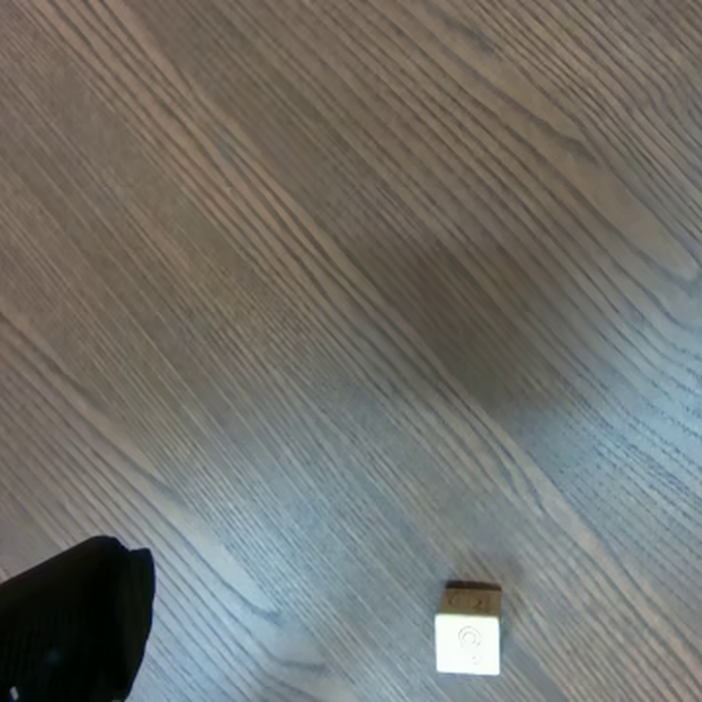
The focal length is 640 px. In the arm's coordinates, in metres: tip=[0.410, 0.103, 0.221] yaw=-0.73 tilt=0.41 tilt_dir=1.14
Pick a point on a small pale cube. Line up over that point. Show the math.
Small pale cube: at (467, 621)
Where the gripper would land: (496, 391)
Gap right in the picture ≈ -0.011 m
Gap up in the picture ≈ -0.108 m
Picture right, in the arm's axes = (cos(yaw), sin(yaw)) = (cos(-0.73), sin(-0.73)) = (0.745, -0.667)
Picture up, in the arm's axes = (-sin(yaw), cos(yaw)) = (0.667, 0.745)
Move = gap right · picture right + gap up · picture up = -0.011 · (0.745, -0.667) + (-0.108) · (0.667, 0.745) = (-0.080, -0.073) m
Goal = tip + move = (0.410, 0.103) + (-0.080, -0.073) = (0.330, 0.030) m
Distance to move = √((-0.080)² + (-0.073)²) = 0.108 m
Already lined up (within 0.02 m)? 0.108 ≥ 0.02, so no
